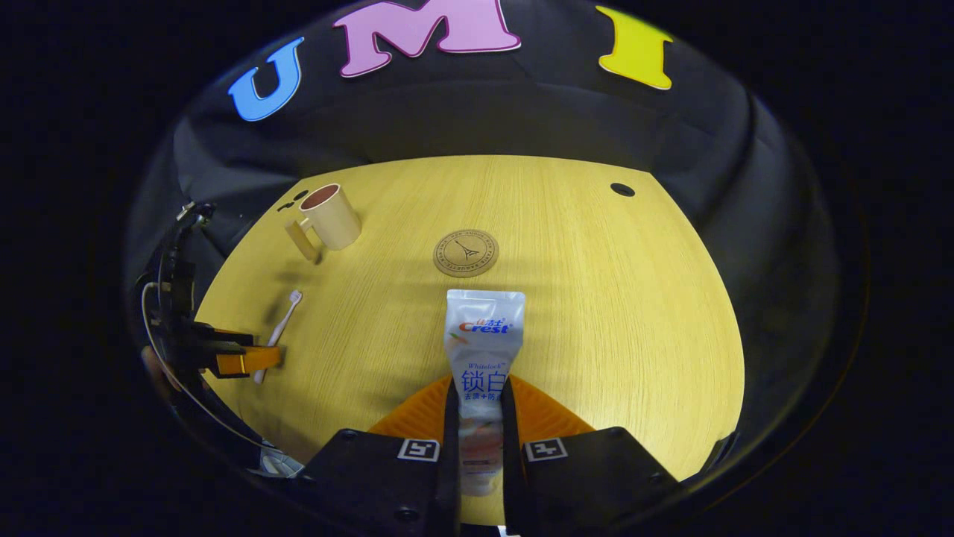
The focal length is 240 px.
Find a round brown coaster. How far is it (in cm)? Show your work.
Position in the image: (465, 250)
Opposite edges: (434, 253), (498, 253)
Apparent span = 498 - 434 = 64 px
Physical span ≈ 9.2 cm
Depth = focal length * physical span / apparent span = 240 * 9.2 / 64 = 34.5 cm
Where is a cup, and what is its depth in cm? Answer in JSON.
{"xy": [326, 209], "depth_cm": 29.6}
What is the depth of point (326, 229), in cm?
32.0
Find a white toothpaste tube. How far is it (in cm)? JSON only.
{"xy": [472, 351], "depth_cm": 12.0}
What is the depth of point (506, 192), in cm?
44.1
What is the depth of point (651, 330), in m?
0.240
